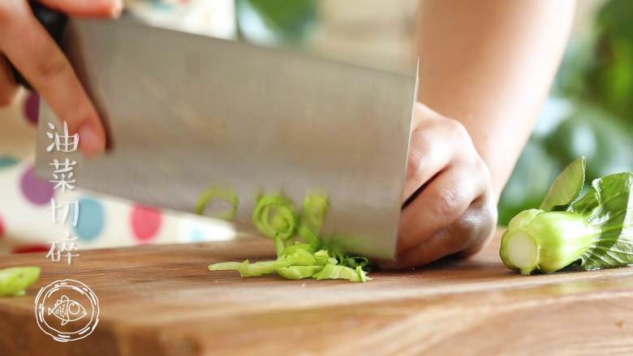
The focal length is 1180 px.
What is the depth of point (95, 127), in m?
0.610
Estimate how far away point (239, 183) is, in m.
0.598
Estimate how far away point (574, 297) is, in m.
0.509
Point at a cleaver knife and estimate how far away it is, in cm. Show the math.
Pixel: (240, 126)
Edge pixels: (42, 103), (406, 165)
Size in the image = √((406 - 42)² + (165 - 103)²) = 369 px
Real size ≈ 18.5 cm
Depth = focal length × real size / size in the image = 1180 × 18.5 / 369 = 59.2 cm
